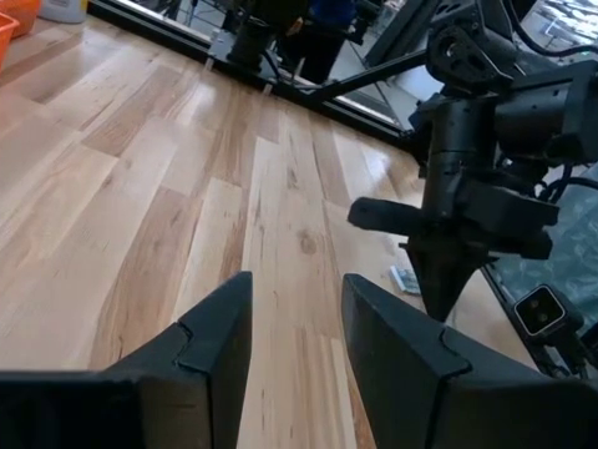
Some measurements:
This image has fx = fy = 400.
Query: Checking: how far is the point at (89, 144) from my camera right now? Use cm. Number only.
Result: 36.7
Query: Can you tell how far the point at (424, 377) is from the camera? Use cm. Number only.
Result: 6.5
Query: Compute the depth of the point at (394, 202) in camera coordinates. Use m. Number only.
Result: 0.357
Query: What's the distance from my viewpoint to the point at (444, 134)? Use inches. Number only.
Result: 15.0
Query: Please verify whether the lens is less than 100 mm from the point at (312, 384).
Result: No.
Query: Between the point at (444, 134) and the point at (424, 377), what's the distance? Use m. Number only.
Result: 0.352
